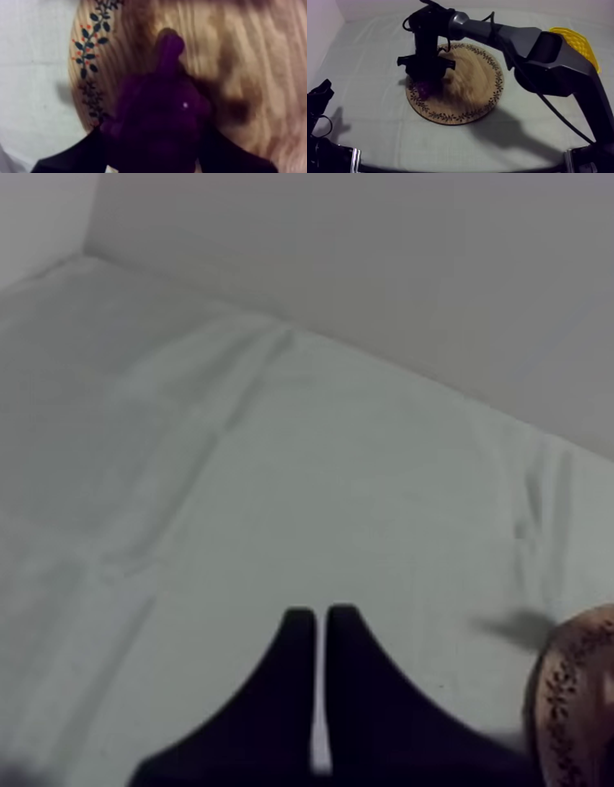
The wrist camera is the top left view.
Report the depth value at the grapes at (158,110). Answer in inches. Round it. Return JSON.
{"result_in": 4}
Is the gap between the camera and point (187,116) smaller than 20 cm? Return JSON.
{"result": true}
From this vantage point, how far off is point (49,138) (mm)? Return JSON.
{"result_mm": 194}
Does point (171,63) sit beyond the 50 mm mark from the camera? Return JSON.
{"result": true}
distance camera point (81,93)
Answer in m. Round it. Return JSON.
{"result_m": 0.15}
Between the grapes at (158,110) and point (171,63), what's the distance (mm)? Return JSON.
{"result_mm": 29}
